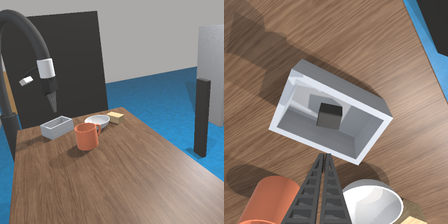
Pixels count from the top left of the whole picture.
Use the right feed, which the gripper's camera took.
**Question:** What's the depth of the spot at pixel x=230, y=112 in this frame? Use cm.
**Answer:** 27.9 cm

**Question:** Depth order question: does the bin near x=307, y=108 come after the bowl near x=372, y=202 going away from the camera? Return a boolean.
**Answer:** False

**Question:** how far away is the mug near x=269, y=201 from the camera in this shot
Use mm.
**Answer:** 291 mm

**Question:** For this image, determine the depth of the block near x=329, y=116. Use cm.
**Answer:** 23.6 cm

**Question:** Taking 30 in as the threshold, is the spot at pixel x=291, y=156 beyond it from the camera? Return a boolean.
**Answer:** False

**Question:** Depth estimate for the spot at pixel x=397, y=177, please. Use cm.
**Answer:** 32.7 cm

